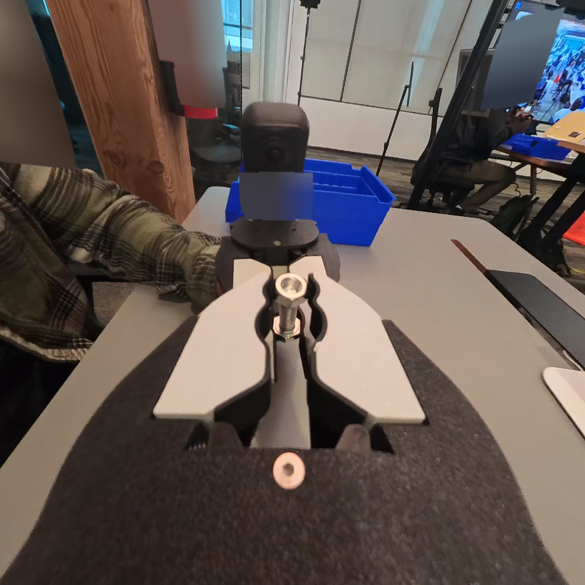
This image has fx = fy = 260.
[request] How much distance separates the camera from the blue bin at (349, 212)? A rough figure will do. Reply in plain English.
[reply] 46 cm from the camera.
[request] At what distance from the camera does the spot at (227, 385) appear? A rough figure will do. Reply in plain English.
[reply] Roughly 7 cm.
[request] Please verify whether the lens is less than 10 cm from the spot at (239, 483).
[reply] Yes
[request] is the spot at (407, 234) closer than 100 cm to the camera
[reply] Yes
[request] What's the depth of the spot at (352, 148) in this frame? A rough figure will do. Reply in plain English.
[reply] About 462 cm.
